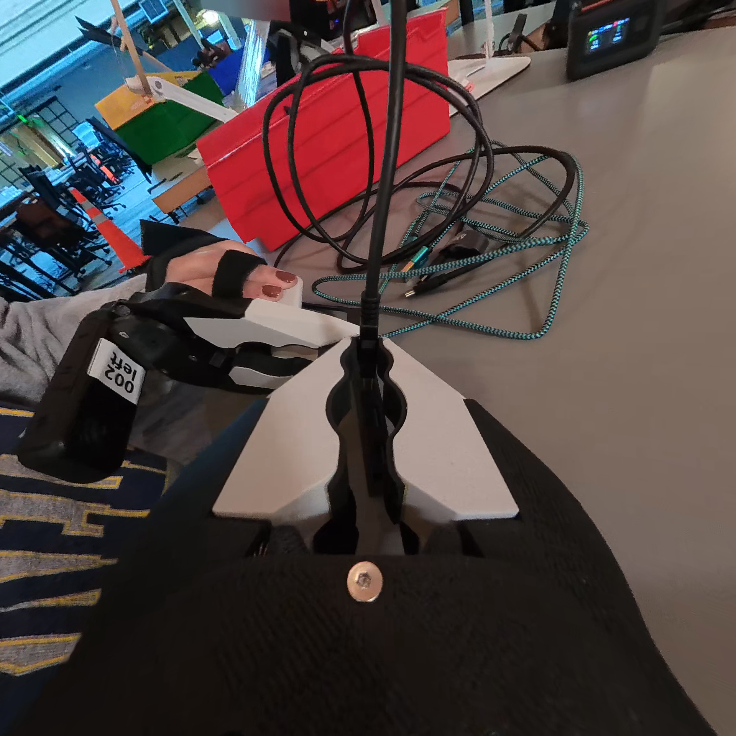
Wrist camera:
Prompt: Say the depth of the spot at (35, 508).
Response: 7.7 in.

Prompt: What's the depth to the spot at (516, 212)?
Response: 9.4 in.

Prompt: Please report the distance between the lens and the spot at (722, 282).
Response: 6.1 in.

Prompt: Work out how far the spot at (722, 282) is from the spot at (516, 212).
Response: 5.1 in.

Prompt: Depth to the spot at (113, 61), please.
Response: 174.4 in.

